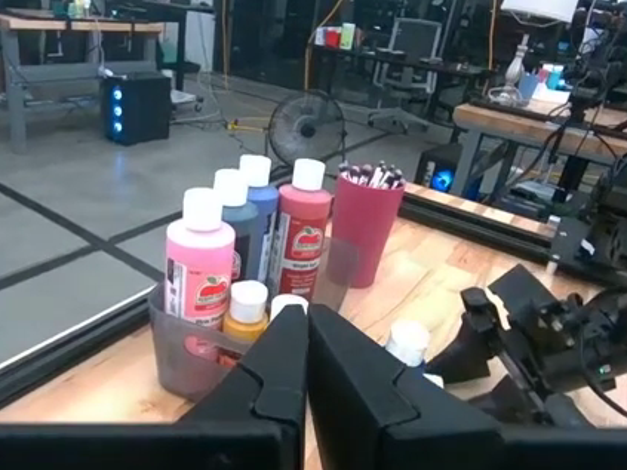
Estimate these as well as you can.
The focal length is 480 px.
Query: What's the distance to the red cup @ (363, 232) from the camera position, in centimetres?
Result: 54.1 cm
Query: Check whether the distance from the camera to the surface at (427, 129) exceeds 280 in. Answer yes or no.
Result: no
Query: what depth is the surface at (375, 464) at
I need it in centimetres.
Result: 6.4 cm
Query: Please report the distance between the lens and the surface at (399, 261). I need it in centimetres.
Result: 66.2 cm
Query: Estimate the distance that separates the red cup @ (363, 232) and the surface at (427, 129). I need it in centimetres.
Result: 455.1 cm
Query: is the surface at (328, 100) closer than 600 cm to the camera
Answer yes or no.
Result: yes
